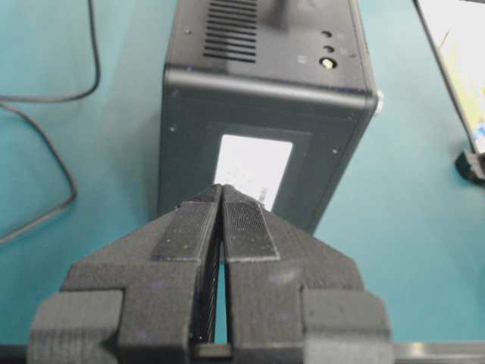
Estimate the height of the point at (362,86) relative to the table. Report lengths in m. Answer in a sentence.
Its height is 0.199 m.
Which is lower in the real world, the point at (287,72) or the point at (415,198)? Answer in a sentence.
The point at (415,198) is lower.
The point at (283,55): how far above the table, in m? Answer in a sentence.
It's 0.200 m up.
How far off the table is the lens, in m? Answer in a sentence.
The camera is at 0.365 m.
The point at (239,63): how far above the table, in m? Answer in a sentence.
Its height is 0.200 m.
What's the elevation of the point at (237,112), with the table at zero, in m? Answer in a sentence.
It's 0.178 m up.
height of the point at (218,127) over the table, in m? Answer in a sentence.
It's 0.165 m up.
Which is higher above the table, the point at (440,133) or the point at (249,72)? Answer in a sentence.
It's the point at (249,72).
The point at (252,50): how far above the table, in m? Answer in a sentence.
It's 0.200 m up.
